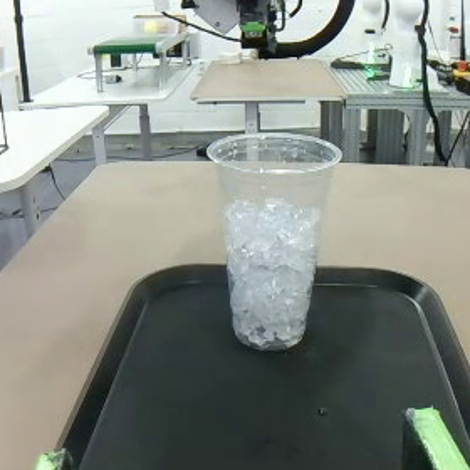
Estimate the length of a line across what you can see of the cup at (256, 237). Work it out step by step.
Physical size ~ 15.3 cm
Endpoints: (236, 334), (279, 134)
Apparent size = sqrt((279 - 236)**2 + (334 - 134)**2) = 205 px
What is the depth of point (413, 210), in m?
0.70
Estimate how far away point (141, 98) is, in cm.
220.6
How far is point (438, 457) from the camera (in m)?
0.11
